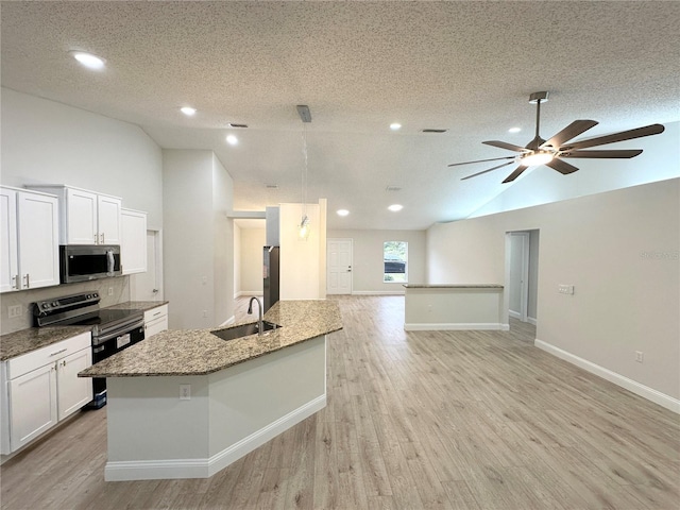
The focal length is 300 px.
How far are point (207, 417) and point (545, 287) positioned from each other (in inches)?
198

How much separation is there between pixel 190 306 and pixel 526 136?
604 centimetres

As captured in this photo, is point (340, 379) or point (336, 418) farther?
point (340, 379)

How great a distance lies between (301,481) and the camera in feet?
6.76

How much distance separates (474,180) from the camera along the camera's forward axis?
6.59 meters

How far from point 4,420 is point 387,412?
2997mm

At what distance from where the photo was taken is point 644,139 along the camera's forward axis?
13.4 feet

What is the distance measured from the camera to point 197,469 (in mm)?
2094

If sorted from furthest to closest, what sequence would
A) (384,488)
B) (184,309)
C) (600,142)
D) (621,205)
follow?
(184,309) → (621,205) → (600,142) → (384,488)

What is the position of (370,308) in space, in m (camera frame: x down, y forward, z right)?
(1.47, 8.15, 0.83)

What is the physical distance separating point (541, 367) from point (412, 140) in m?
3.91

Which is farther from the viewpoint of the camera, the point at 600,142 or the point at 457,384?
the point at 457,384

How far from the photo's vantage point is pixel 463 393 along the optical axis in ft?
10.9

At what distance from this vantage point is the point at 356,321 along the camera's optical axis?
21.9ft

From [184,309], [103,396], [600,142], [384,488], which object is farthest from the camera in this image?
[184,309]

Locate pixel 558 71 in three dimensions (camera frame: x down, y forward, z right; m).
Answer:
(-1.43, 2.32, 1.70)

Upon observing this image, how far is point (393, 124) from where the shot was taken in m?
3.57

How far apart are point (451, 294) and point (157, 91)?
217 inches

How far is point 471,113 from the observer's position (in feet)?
10.5

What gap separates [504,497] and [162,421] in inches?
92.1

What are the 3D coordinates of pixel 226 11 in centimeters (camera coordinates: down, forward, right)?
(-141, 172, -65)

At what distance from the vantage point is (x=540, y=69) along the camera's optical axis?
229cm

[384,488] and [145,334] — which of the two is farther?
[145,334]
